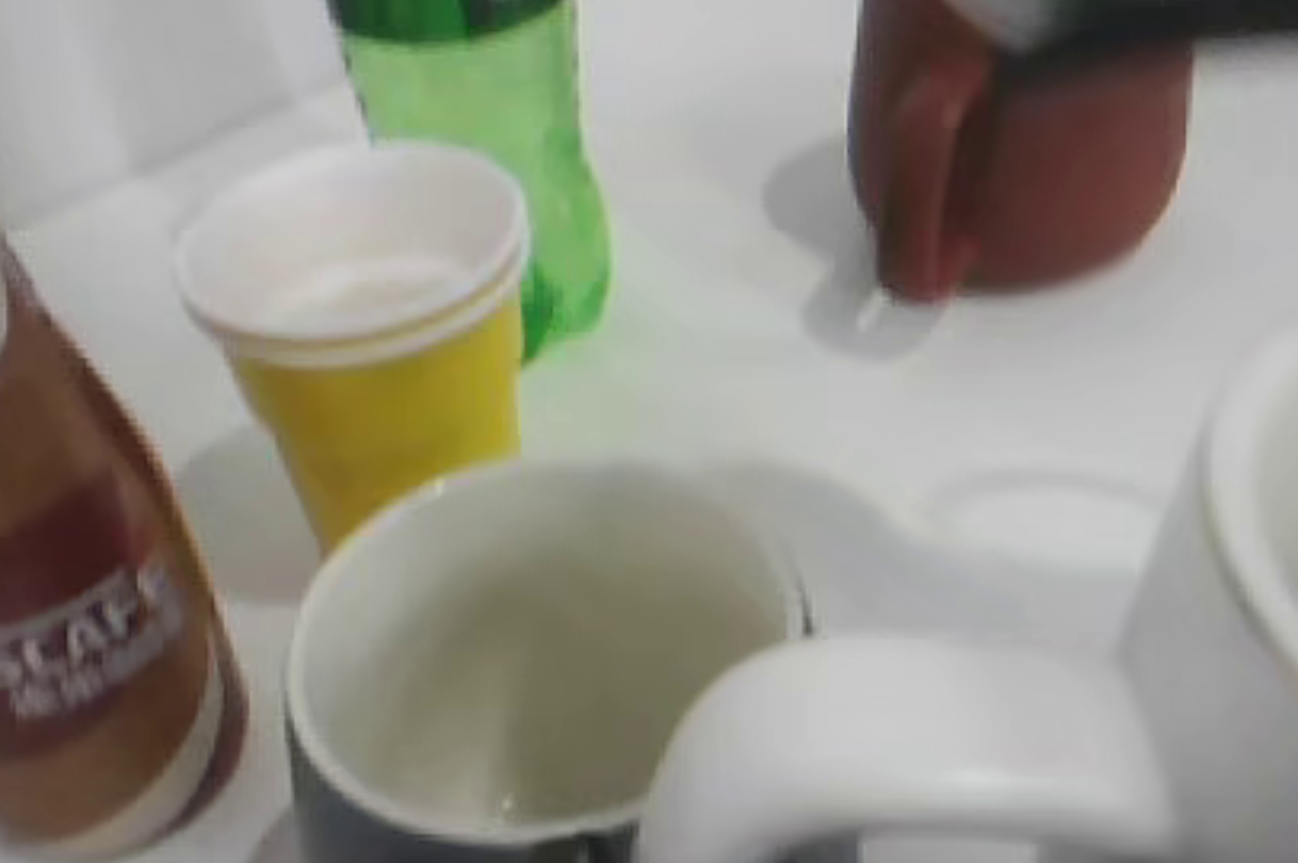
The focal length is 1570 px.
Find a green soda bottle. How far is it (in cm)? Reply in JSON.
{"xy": [452, 49], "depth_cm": 36.7}
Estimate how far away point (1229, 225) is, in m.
0.44
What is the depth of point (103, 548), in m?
0.27
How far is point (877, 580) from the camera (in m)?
0.35
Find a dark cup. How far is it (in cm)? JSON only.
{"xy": [532, 701], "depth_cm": 28.2}
